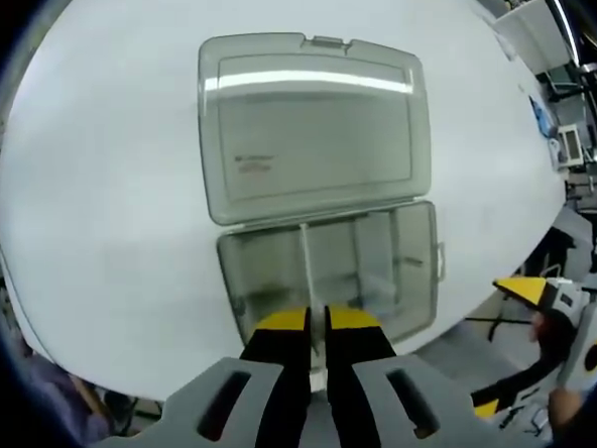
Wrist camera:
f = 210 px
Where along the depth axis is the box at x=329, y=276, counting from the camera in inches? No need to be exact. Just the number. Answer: 7
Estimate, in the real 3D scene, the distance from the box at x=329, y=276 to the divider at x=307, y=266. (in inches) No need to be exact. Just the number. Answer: 1
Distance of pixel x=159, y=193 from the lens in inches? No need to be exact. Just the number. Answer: 6
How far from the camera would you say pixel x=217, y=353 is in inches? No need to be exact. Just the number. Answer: 7
